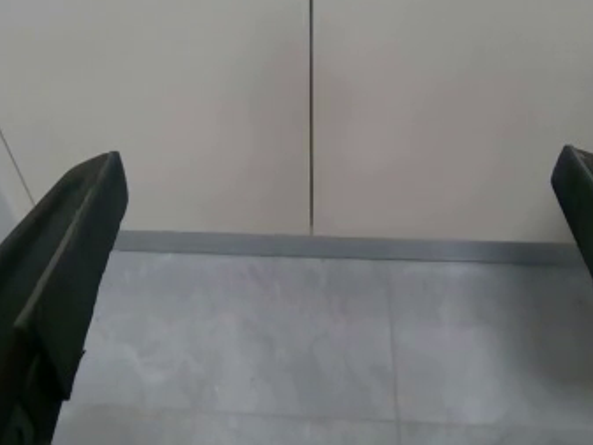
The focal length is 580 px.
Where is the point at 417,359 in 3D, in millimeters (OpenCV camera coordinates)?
(166, 188, 792)

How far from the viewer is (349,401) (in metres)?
0.76

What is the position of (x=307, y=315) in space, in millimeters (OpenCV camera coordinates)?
(15, 136, 849)

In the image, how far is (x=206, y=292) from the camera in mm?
883

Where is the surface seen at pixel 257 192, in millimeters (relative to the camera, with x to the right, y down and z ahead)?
(-51, -39, 749)

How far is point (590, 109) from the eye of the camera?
2.029 ft

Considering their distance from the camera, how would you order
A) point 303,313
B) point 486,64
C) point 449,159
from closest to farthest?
point 486,64 → point 449,159 → point 303,313

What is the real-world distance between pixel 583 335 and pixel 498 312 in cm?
11.6

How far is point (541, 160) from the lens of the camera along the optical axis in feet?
2.21

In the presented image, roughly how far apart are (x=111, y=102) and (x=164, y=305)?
1.114ft

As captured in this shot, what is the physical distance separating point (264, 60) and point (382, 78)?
0.420 feet

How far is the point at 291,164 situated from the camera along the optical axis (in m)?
0.71

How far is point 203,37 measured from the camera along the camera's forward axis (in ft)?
1.93

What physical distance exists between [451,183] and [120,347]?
1.679 ft

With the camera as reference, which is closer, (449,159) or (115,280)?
(449,159)

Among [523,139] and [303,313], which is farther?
[303,313]

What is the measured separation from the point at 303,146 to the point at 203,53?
0.16m

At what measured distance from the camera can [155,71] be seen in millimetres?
622

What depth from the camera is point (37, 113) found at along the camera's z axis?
0.68 m

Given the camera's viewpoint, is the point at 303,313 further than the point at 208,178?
Yes

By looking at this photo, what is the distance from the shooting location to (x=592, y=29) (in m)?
0.55

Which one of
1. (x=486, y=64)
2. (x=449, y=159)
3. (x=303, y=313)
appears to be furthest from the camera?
(x=303, y=313)

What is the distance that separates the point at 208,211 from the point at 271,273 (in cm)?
17.5
